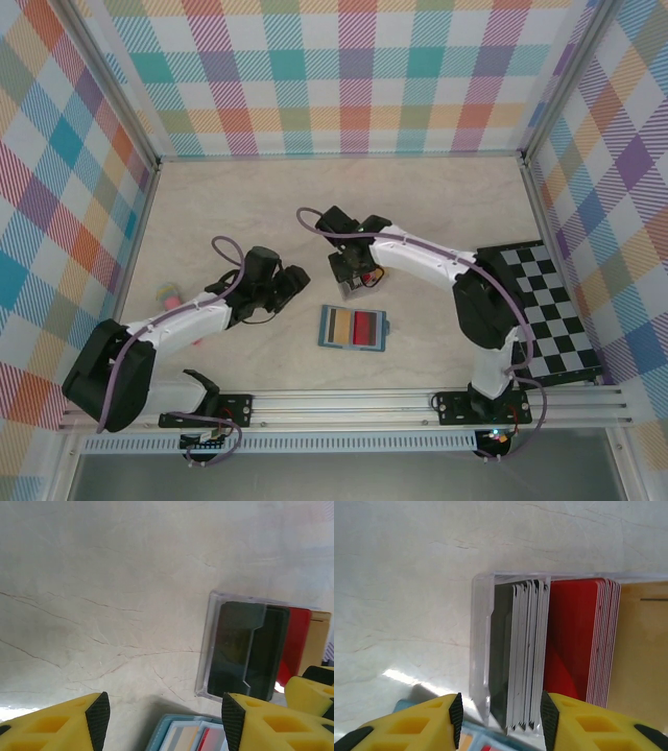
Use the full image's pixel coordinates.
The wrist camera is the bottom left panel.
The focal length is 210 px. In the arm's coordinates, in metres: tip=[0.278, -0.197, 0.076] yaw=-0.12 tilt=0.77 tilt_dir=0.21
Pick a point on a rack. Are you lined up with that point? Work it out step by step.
Rack: at (209, 652)
Spot straight below the gripper: (103, 664)
Gap right in the image: about 0.108 m
Gap up in the image: about -0.016 m (measured in the arm's xy plane; from this camera angle, the point appears above the landing spot)
Image right, in the arm's axes = (cos(yaw), sin(yaw)) = (cos(-0.12), sin(-0.12)) = (0.993, -0.120)
Image up, in the arm's axes = (-sin(yaw), cos(yaw)) = (0.120, 0.993)
Move = gap right * image right + gap up * image up = 0.108 * (0.993, -0.120) + (-0.016) * (0.120, 0.993) = (0.105, -0.029) m
Goal = tip + move = (0.278, -0.197) + (0.105, -0.029) = (0.383, -0.226) m
Length of the move = sqrt(0.105^2 + (-0.029)^2) = 0.109 m
Lined up (within 0.02 m)? 0.109 >= 0.02, so no
